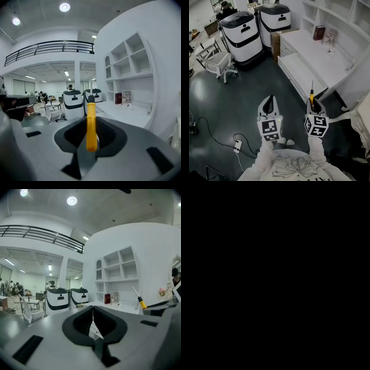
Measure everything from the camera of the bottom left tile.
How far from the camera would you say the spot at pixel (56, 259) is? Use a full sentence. From the viewpoint of this photo, the spot at pixel (56, 259) is 2.82 m away.
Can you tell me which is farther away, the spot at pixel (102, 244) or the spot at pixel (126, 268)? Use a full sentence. Comparing how far the spot at pixel (102, 244) and the spot at pixel (126, 268) are from the camera, the farther is the spot at pixel (102, 244).
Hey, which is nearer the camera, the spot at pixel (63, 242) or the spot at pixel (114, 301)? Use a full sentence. Of the spot at pixel (63, 242) and the spot at pixel (114, 301), the camera is closer to the spot at pixel (114, 301).
